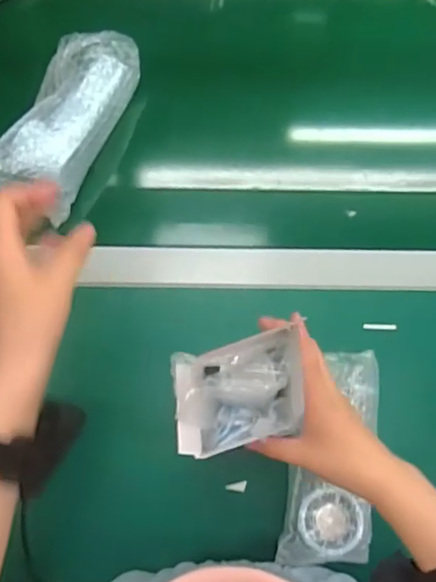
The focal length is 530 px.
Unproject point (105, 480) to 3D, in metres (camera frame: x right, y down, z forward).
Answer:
(-0.109, 0.182, 0.499)

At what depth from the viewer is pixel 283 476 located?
51.7 centimetres

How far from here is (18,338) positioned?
32.8 centimetres

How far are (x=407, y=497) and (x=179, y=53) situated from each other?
912 millimetres

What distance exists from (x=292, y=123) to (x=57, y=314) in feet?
2.870

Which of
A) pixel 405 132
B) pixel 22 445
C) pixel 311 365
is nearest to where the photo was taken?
pixel 22 445

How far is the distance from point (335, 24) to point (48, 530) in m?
0.910

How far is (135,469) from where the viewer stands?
511mm

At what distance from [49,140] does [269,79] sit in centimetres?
65.0

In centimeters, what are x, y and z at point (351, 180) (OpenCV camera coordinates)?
(26.6, -21.8, 107.6)

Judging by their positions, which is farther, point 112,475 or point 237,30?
point 237,30

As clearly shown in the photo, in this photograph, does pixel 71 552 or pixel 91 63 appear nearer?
pixel 71 552

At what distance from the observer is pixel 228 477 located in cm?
52.3

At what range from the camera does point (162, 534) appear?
501 millimetres

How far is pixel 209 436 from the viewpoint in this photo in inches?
15.75

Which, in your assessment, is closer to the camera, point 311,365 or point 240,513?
point 311,365

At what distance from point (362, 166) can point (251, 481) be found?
0.725 meters

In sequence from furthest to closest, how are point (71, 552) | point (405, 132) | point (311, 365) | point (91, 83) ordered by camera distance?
point (405, 132)
point (91, 83)
point (71, 552)
point (311, 365)

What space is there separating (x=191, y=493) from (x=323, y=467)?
17.5 cm

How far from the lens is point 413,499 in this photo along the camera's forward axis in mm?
381

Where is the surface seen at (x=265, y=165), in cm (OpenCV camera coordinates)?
(10.0, -26.7, 115.5)

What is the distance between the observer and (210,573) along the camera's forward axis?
0.348 metres

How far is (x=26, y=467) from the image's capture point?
1.163 ft
